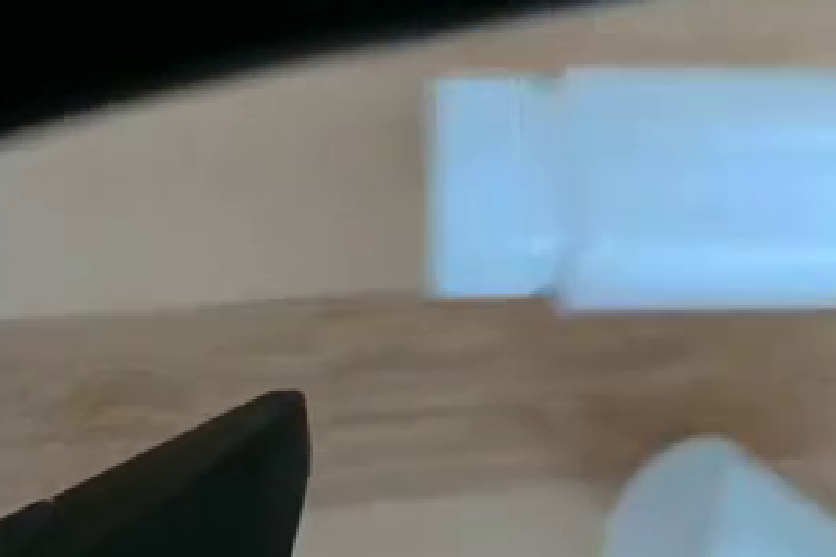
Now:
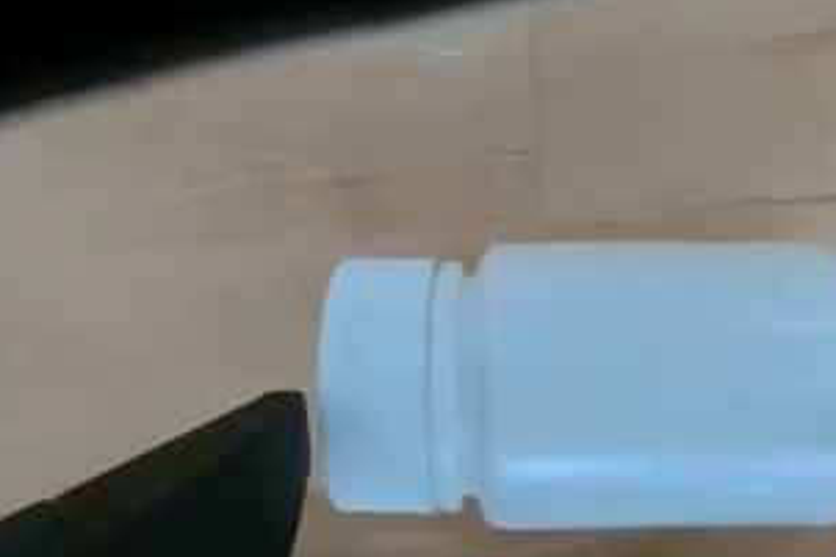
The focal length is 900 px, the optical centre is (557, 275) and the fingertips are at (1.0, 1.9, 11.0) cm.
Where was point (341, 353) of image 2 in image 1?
[447, 158]
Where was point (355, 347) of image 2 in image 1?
[459, 154]
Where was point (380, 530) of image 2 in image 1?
[437, 329]
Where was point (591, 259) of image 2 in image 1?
[657, 79]
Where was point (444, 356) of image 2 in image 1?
[534, 157]
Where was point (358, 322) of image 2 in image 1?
[460, 132]
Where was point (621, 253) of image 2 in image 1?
[682, 76]
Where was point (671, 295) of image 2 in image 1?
[726, 111]
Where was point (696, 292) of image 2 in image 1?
[747, 109]
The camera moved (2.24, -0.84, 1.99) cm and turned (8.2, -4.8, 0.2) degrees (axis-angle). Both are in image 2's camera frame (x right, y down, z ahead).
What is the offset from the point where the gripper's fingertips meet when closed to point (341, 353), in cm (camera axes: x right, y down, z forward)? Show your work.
Same point in image 1: (447, 158)
Lens distortion: small
Corrected for the turn = (447, 158) rotated by (-8.2, 4.8, -0.2) degrees = (523, 288)
Shift in x = 523 − 341 = 182 px
Pixels from centre = 523 − 557 = -34 px
Depth = (focal length × move right − pixels from centre × move ahead) ÷ shift = (900 × 2.24 − (-34) × 1.99) ÷ 182 = (2016 − (-67.66)) ÷ 182 = 2083.66 ÷ 182 = 11.4 cm
Right of the camera = (x − centre x) × depth ÷ focal length = (341 − 557) × 11.4 ÷ 900 = -2.7 cm
Down from the camera = (y − centre y) × depth ÷ focal length = (353 − 275) × 11.4 ÷ 900 = 1.0 cm
From the fingertips = (right, down, depth) − fingertips = (-2.7, 1.0, 11.4) − (1.0, 1.9, 11.0) = (-3.7, -0.9, 0.4) cm
Between the fingers? maybe
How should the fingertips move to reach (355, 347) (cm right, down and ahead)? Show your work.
Same point in image 1: (459, 154)
Lens distortion: small
Corrected for the turn = (459, 154) rotated by (-8.2, 4.8, -0.2) degrees = (535, 284)
Shift in x = 535 − 355 = 180 px
Pixels from centre = 535 − 557 = -22 px
Depth = (focal length × move right − pixels from centre × move ahead) ÷ shift = (900 × 2.24 − (-22) × 1.99) ÷ 180 = (2016 − (-43.78)) ÷ 180 = 2059.78 ÷ 180 = 11.4 cm
Right of the camera = (x − centre x) × depth ÷ focal length = (355 − 557) × 11.4 ÷ 900 = -2.6 cm
Down from the camera = (y − centre y) × depth ÷ focal length = (347 − 275) × 11.4 ÷ 900 = 0.9 cm
From the fingertips = (right, down, depth) − fingertips = (-2.6, 0.9, 11.4) − (1.0, 1.9, 11.0) = (-3.6, -1.0, 0.4) cm
Between the fingers? maybe
